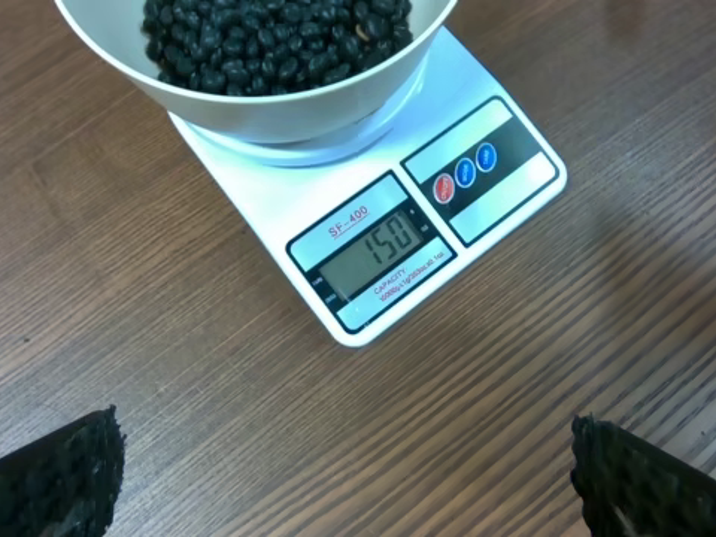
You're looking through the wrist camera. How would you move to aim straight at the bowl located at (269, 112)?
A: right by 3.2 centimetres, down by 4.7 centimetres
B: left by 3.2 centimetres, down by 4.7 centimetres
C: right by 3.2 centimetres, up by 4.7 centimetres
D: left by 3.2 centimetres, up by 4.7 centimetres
D: left by 3.2 centimetres, up by 4.7 centimetres
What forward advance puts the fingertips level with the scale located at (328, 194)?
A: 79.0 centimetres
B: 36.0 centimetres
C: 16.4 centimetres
C: 16.4 centimetres
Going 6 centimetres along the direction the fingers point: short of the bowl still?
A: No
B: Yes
B: Yes
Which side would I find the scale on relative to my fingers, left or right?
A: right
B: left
B: left
